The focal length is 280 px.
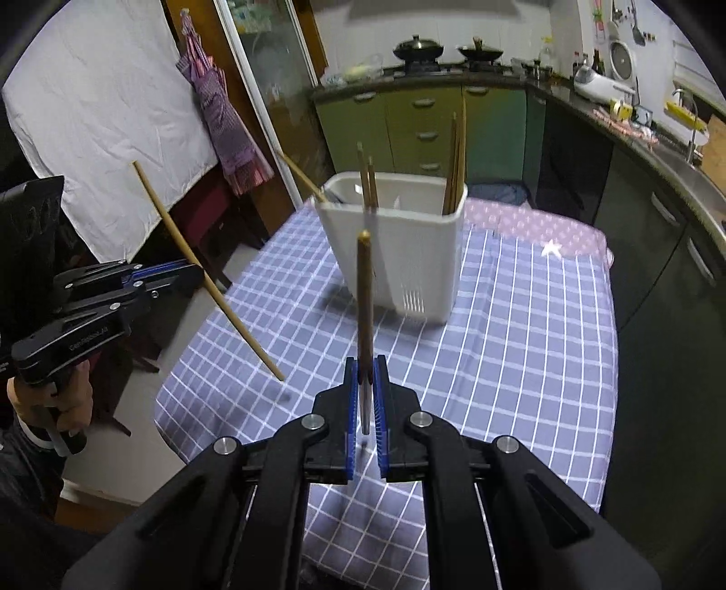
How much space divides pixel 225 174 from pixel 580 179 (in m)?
1.63

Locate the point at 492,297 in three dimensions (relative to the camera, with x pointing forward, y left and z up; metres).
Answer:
(0.336, -0.171, 0.003)

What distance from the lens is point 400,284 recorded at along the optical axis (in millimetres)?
301

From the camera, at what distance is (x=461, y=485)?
53 millimetres

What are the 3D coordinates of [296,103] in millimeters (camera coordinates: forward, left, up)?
(1249, 358, 1095)

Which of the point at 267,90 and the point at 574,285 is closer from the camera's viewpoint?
the point at 574,285

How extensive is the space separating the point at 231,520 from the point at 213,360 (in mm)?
377

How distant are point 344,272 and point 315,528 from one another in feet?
0.96

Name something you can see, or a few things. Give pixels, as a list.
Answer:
- darker wooden chopstick [365, 299]
- white sheet [105, 113]

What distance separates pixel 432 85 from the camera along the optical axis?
1.19 meters

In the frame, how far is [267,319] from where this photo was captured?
39.8 cm

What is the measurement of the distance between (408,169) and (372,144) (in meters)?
0.29

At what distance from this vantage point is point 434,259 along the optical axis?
246 mm

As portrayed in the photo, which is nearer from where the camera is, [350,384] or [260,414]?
[350,384]

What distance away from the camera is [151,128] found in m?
0.70

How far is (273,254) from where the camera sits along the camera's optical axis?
49.5 centimetres

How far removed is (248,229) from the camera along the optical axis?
5.469ft
